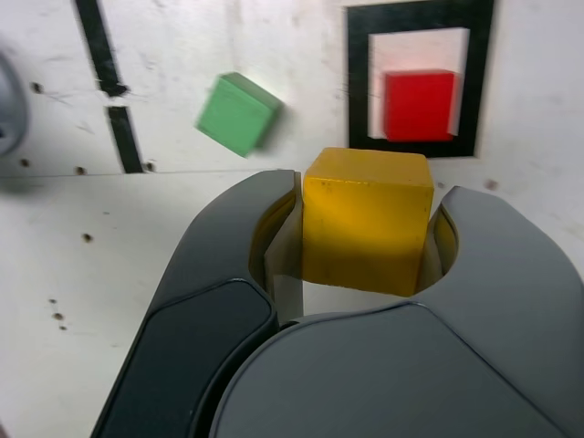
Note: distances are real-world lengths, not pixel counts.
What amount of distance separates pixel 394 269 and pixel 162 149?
23.6 cm

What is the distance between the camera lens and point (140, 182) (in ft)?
0.988

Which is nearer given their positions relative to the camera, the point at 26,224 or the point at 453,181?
the point at 453,181

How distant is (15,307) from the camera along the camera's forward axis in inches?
14.86

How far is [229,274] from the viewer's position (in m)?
0.078

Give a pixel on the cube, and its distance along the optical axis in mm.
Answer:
[367, 219], 101 mm

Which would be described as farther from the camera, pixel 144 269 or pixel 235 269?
pixel 144 269

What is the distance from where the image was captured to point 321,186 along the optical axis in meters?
0.101

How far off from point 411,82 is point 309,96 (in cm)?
7.6

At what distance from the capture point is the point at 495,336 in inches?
2.29

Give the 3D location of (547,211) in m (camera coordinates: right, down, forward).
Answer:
(0.203, -0.006, 0.277)

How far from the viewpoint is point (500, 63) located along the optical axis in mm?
237

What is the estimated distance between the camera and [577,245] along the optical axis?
28.5 cm

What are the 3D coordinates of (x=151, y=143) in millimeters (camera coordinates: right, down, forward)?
(-111, -61, 286)

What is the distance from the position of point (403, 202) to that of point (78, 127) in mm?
285

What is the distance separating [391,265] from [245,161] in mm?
200

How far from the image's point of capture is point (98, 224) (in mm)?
323
